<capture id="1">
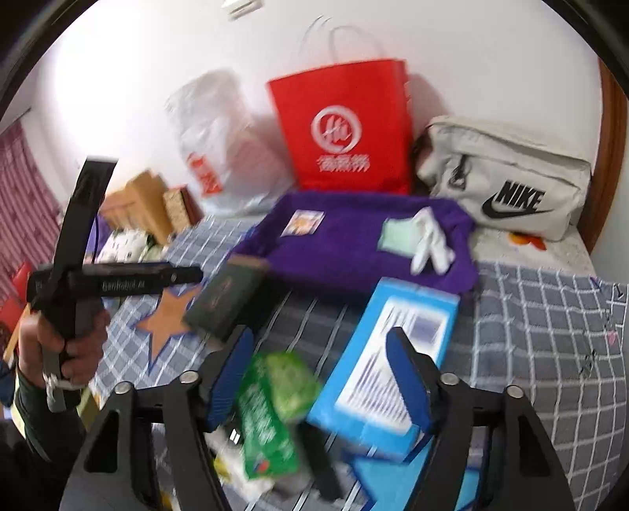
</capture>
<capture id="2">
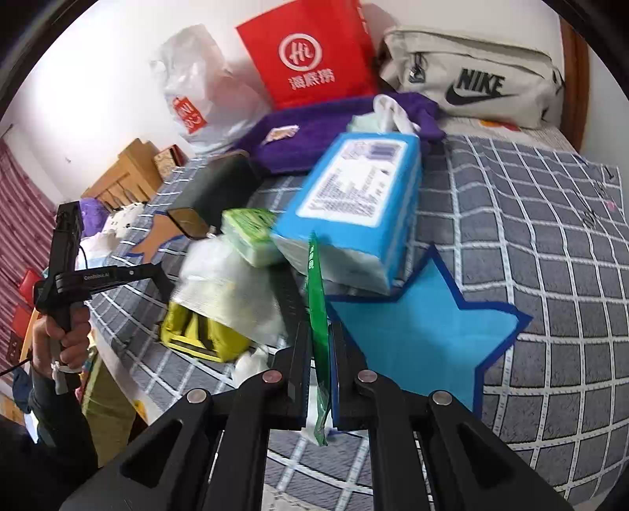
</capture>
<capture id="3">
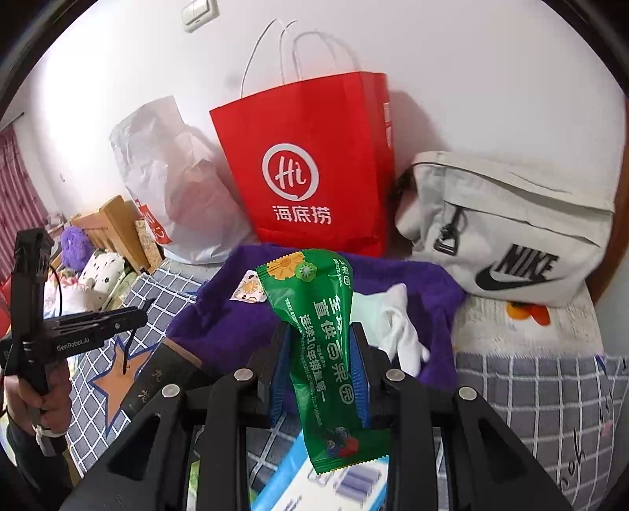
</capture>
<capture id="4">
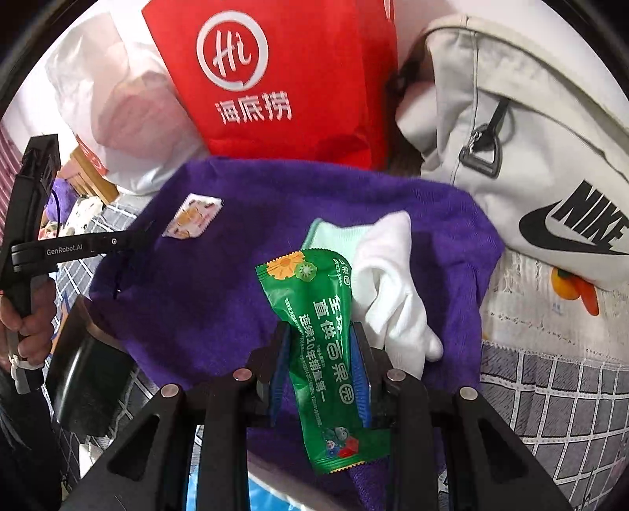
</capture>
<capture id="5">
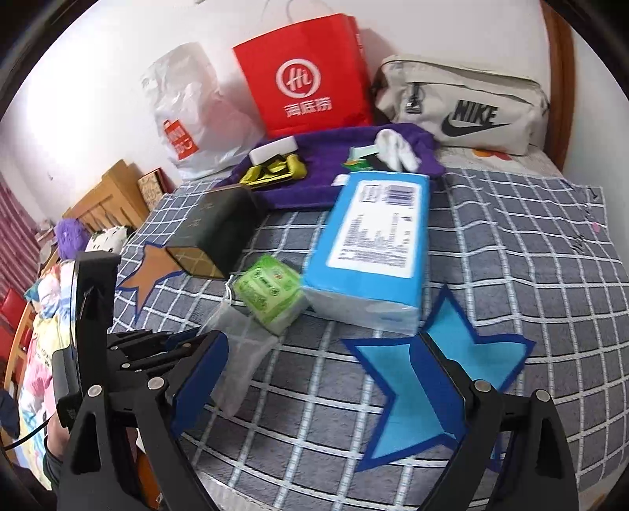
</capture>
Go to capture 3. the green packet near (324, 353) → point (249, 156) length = 29.7 cm.
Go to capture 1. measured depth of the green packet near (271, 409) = 18.4 cm.
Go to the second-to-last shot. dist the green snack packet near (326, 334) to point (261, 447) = 7.0 cm.
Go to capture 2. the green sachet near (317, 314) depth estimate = 11.6 cm.
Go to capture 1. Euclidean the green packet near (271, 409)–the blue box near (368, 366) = 9.3 cm.
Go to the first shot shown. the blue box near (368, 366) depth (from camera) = 18.8 cm.
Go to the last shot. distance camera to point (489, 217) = 22.8 cm.
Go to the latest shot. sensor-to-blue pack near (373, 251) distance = 17.9 cm.
